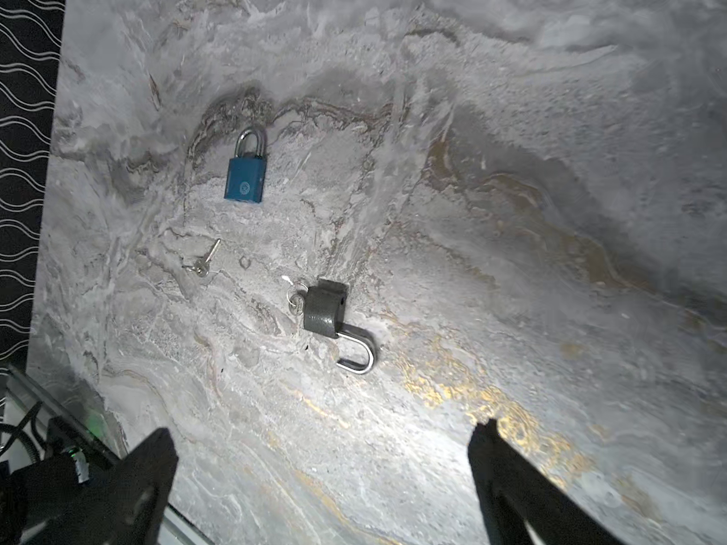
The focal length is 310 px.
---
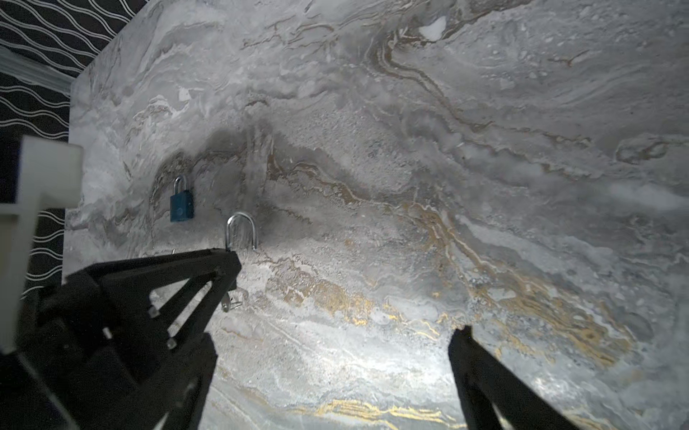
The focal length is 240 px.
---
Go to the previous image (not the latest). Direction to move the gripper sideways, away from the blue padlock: right.
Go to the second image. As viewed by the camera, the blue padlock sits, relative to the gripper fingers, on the left.
